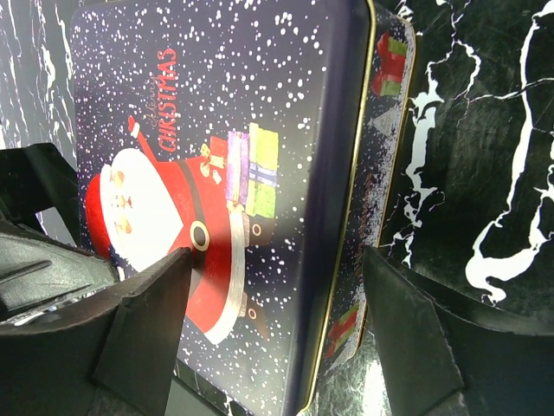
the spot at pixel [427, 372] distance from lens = 8.4 centimetres
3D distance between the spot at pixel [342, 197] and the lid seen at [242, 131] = 4.0 centimetres
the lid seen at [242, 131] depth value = 11.5 centimetres
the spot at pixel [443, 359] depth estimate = 7.5 centimetres
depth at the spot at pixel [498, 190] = 12.6 centimetres
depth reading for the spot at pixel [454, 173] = 13.4 centimetres
